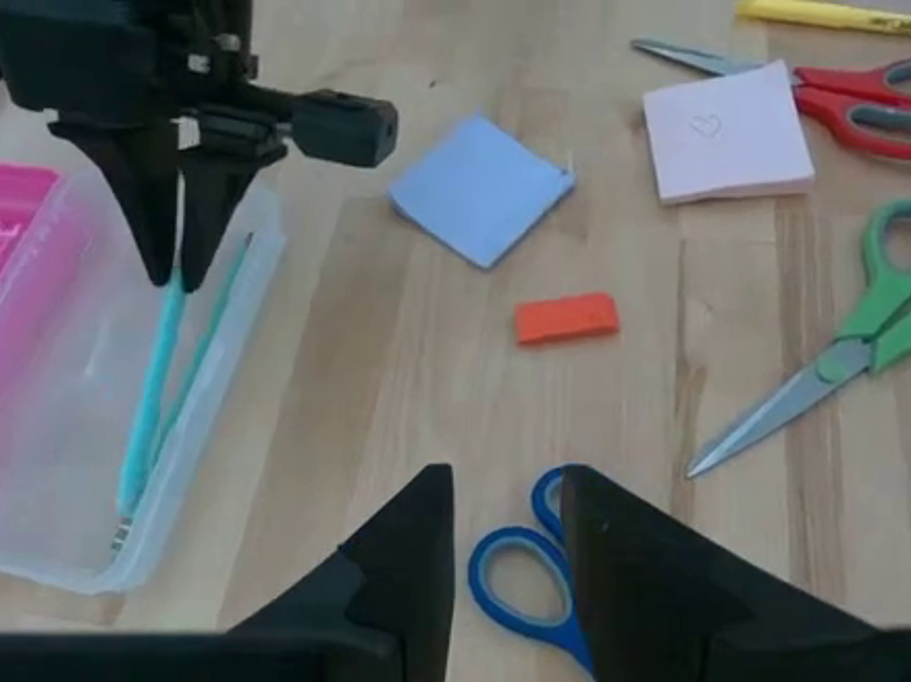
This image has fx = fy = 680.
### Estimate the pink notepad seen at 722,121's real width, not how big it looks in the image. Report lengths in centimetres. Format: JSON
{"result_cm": 7.6}

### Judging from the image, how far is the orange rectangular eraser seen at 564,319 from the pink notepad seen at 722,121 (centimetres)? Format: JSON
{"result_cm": 14.7}

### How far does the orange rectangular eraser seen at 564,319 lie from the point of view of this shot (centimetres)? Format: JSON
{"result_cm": 32.8}

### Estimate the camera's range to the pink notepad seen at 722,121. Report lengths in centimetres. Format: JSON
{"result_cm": 36.1}

